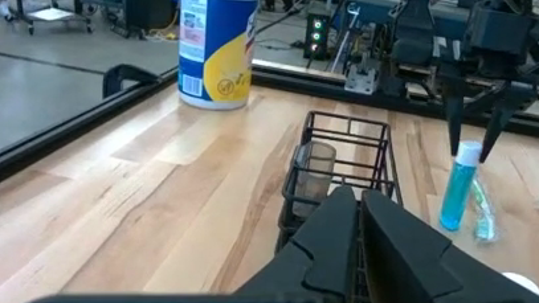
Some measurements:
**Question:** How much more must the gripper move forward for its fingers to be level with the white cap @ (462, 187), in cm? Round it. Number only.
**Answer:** 28

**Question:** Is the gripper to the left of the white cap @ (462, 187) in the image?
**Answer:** Yes

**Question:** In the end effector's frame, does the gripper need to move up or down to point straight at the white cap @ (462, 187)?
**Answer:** down

